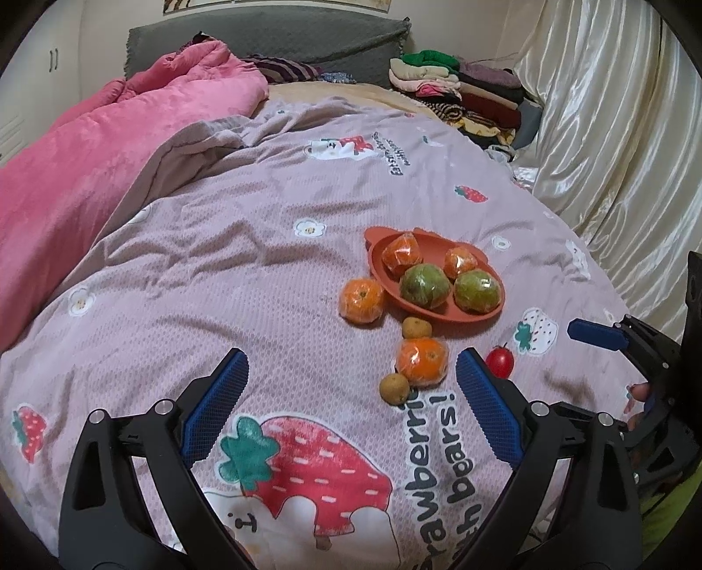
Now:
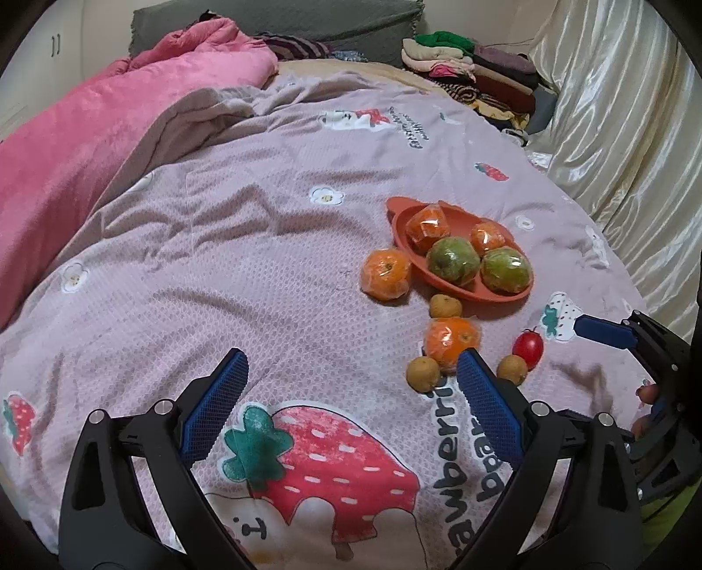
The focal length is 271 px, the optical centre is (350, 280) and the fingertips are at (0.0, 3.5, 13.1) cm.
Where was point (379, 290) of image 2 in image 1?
[354, 316]
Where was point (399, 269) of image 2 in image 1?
[372, 297]
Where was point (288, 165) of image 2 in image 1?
[274, 199]
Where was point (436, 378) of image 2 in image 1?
[406, 393]
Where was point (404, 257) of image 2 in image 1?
[377, 285]
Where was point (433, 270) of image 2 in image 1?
[405, 295]
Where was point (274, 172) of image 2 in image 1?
[262, 206]
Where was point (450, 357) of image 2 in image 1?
[419, 373]
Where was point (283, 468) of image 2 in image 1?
[271, 470]
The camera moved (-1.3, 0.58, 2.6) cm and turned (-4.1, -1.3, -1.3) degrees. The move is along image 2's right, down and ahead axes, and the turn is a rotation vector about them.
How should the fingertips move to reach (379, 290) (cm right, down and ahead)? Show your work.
In image 1: (354, 316)
Lens distortion: small
Without the rotation = (354, 316) rotated by (4.1, 1.3, 1.3) degrees = (360, 297)
Shift in x = 360 − 379 = -19 px
Pixels from centre = 360 − 350 = 10 px
Depth = (focal length × move right − pixels from centre × move ahead) / shift = (271 × (-1.3) − 10 × 2.6) / (-19) = (-352.3 − 26) / (-19) = -378.3 / (-19) = 19.9 cm
Right of the camera = (x − centre x) × depth / focal length = (379 − 350) × 19.9 / 271 = 2.1 cm
Down from the camera = (y − centre y) × depth / focal length = (290 − 280) × 19.9 / 271 = 0.7 cm
From the fingertips = (right, down, depth) − fingertips = (2.1, 0.7, 19.9) − (0.0, 3.5, 13.1) = (2.1, -2.8, 6.8) cm
Between the fingers? no
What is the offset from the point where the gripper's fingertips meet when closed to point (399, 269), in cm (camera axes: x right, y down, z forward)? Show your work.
In image 1: (372, 297)
Lens distortion: small
Without the rotation = (372, 297) rotated by (4.1, 1.3, 1.3) degrees = (378, 278)
Shift in x = 378 − 399 = -21 px
Pixels from centre = 378 − 350 = 28 px
Depth = (focal length × move right − pixels from centre × move ahead) / shift = (271 × (-1.3) − 28 × 2.6) / (-21) = (-352.3 − 72.8) / (-21) = -425.1 / (-21) = 20.2 cm
Right of the camera = (x − centre x) × depth / focal length = (399 − 350) × 20.2 / 271 = 3.7 cm
Down from the camera = (y − centre y) × depth / focal length = (269 − 280) × 20.2 / 271 = -0.8 cm
From the fingertips = (right, down, depth) − fingertips = (3.7, -0.8, 20.2) − (0.0, 3.5, 13.1) = (3.7, -4.3, 7.1) cm
Between the fingers? no
